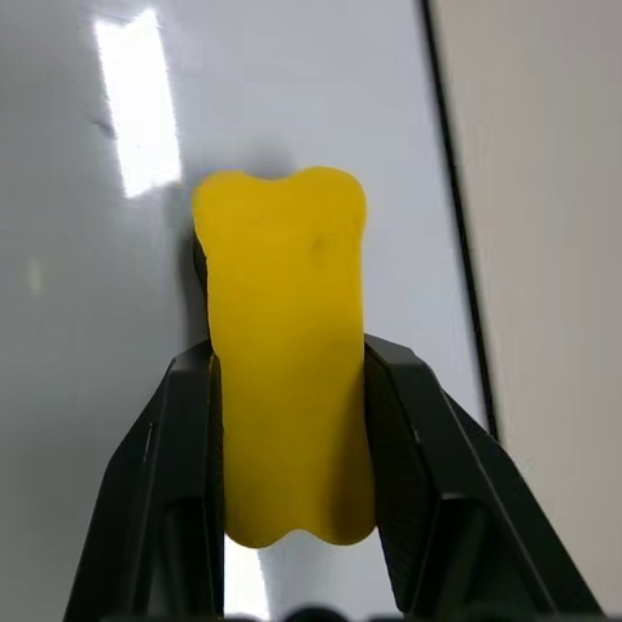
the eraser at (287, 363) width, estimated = 2.5 cm
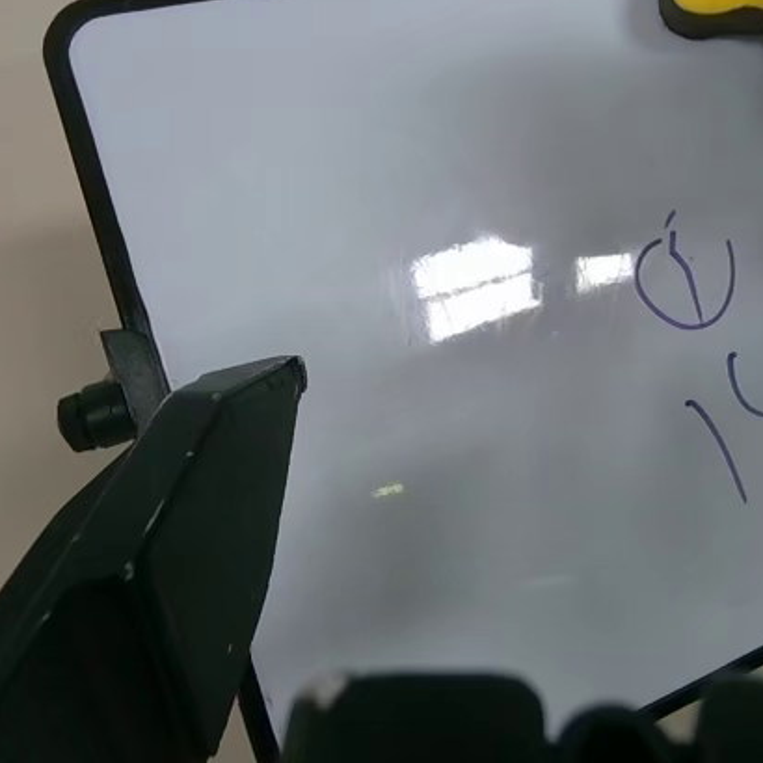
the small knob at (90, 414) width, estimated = 1.5 cm
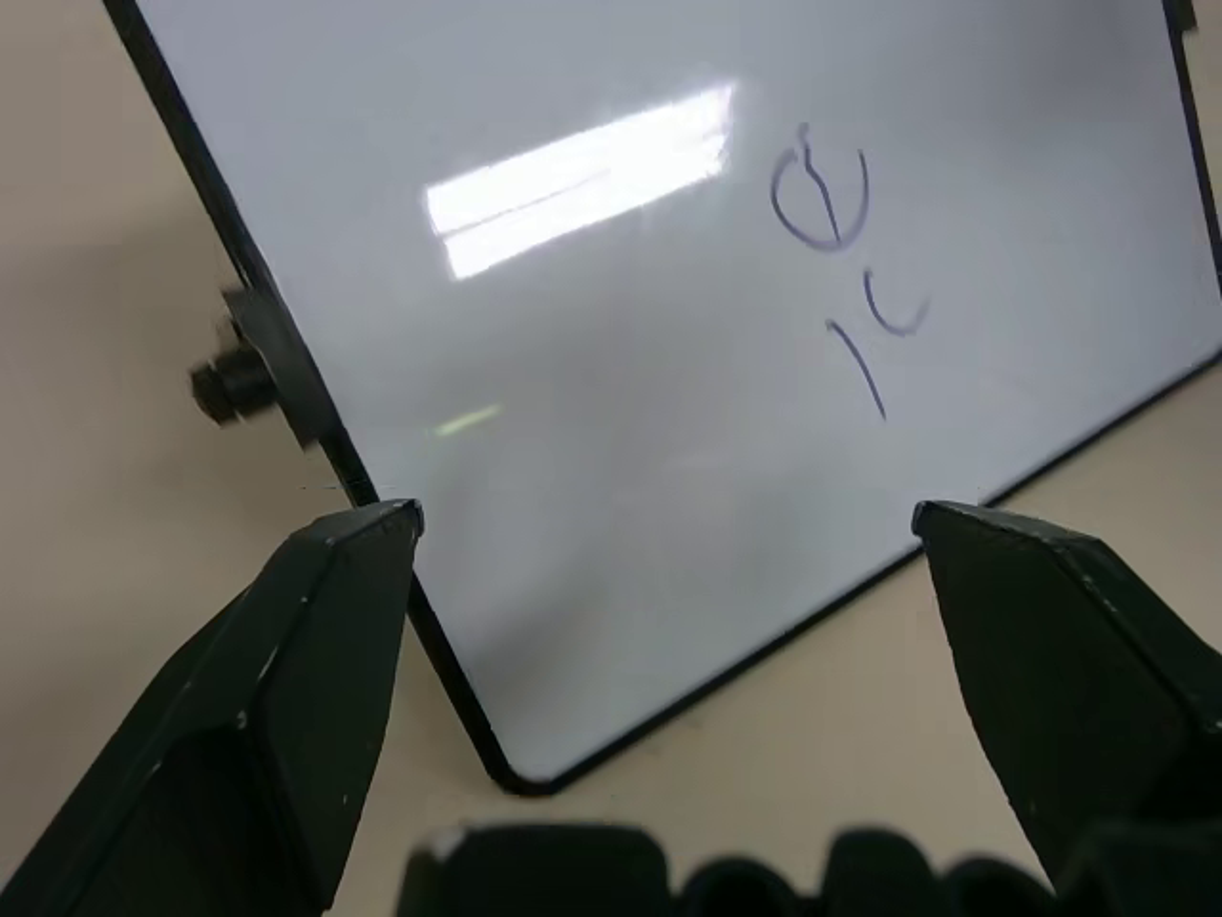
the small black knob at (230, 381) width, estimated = 1.4 cm
